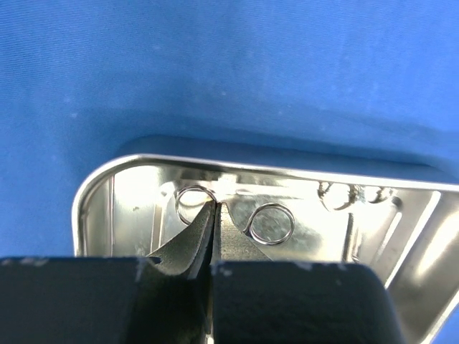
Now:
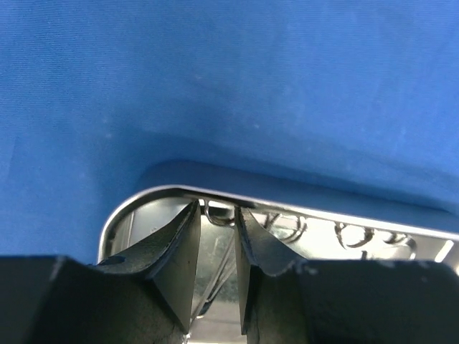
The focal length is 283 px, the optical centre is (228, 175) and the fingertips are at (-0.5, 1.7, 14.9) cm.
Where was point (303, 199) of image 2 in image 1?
[277, 163]
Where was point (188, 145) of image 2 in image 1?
[157, 119]
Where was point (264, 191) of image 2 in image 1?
[236, 157]
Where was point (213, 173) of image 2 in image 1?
[185, 144]
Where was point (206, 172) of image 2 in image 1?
[177, 144]
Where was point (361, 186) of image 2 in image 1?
[339, 147]
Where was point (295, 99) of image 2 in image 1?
[259, 62]
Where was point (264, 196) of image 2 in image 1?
[236, 161]
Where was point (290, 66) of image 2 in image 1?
[250, 27]
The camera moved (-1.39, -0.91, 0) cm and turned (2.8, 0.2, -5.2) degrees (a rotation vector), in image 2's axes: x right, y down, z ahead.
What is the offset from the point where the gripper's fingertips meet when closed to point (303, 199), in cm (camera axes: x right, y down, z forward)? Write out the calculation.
In image 1: (277, 163)
Lens distortion: small
Without the rotation = (277, 163) rotated by (-2.8, -0.2, 5.2) degrees = (276, 181)
Shift in x = 276 − 303 = -27 px
Pixels from centre = 276 − 228 = 48 px
Depth = (focal length × move right − pixels from centre × move ahead) ÷ shift = (283 × (-1.39) − 48 × 0) ÷ (-27) = (-393.37 − 0) ÷ (-27) = -393.37 ÷ (-27) = 14.6 cm
Right of the camera = (x − centre x) × depth ÷ focal length = (303 − 228) × 14.6 ÷ 283 = 3.9 cm
Down from the camera = (y − centre y) × depth ÷ focal length = (199 − 175) × 14.6 ÷ 283 = 1.2 cm
From the fingertips = (right, down, depth) − fingertips = (3.9, 1.2, 14.6) − (-0.5, 1.7, 14.9) = (4.4, -0.5, -0.3) cm
If I closed now, would that point be between the fingertips? maybe
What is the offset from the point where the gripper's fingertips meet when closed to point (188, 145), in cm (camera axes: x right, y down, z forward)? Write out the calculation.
In image 1: (157, 119)
Lens distortion: small
Without the rotation = (157, 119) rotated by (-2.8, -0.2, 5.2) degrees = (161, 127)
Shift in x = 161 − 188 = -27 px
Pixels from centre = 161 − 228 = -67 px
Depth = (focal length × move right − pixels from centre × move ahead) ÷ shift = (283 × (-1.39) − (-67) × 0) ÷ (-27) = (-393.37 − 0) ÷ (-27) = -393.37 ÷ (-27) = 14.6 cm
Right of the camera = (x − centre x) × depth ÷ focal length = (188 − 228) × 14.6 ÷ 283 = -2.1 cm
Down from the camera = (y − centre y) × depth ÷ focal length = (145 − 175) × 14.6 ÷ 283 = -1.5 cm
From the fingertips = (right, down, depth) − fingertips = (-2.1, -1.5, 14.6) − (-0.5, 1.7, 14.9) = (-1.6, -3.2, -0.3) cm
If I closed now, would that point be between the fingertips? no
